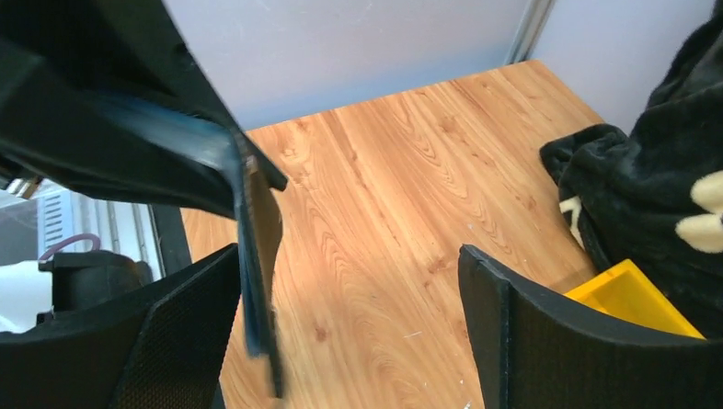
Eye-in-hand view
Q: how far is the point at x=555, y=124 from the point at x=328, y=70 in real life
(Unit: centimetres)
A: Around 39.3 cm
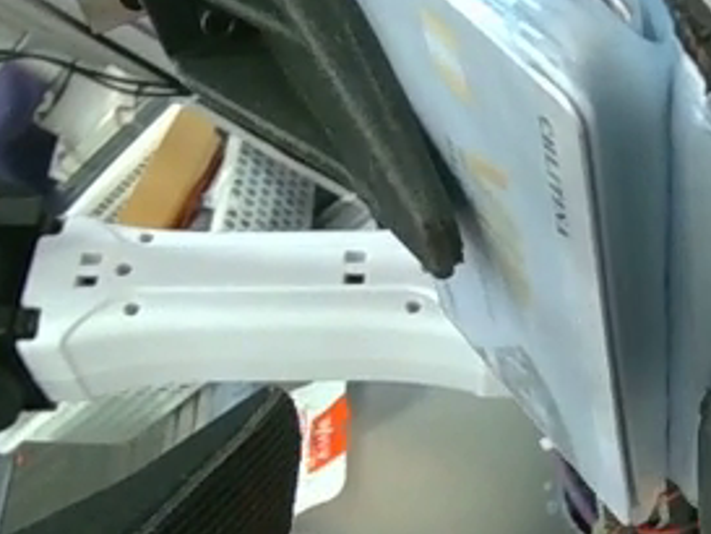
Q: how far is the point at x=360, y=501 from the point at x=371, y=290 in real life
(Unit: centimetres)
A: Around 32.0 cm
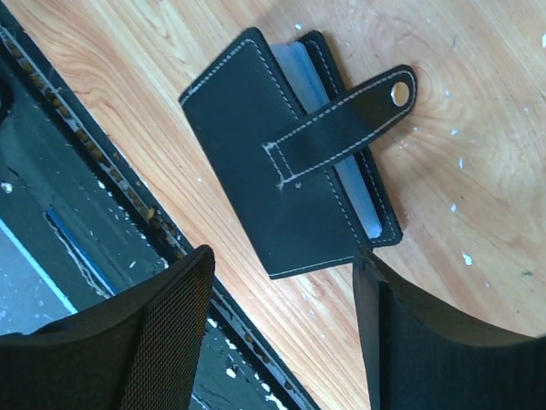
Q: how far is the point at x=430, y=287 from the point at x=384, y=172 in real life
(Unit: centimetres)
A: Around 6.3 cm
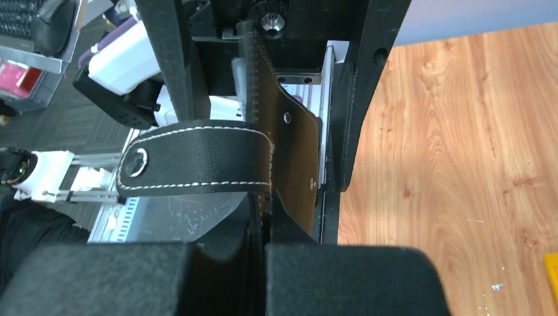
Q: how far is the point at x=43, y=233 from the point at x=320, y=116 in real life
(Unit: centimetres)
A: Around 82.5 cm
